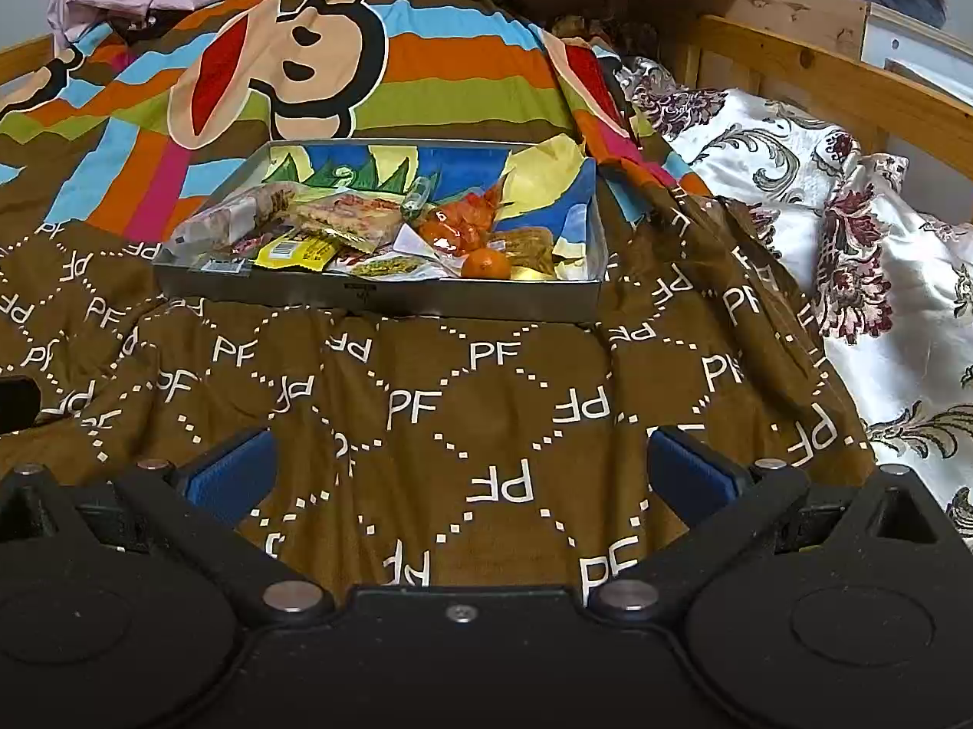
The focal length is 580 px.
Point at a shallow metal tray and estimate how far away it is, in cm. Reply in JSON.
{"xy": [377, 298], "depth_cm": 39.8}
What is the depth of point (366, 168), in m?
0.597
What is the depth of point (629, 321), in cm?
37.8
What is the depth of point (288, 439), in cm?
29.0
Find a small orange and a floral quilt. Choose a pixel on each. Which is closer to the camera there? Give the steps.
Small orange: pixel (487, 263), depth ≈ 38.9 cm
Floral quilt: pixel (915, 263), depth ≈ 28.0 cm
Comparison: 28.0 < 38.9
Answer: floral quilt
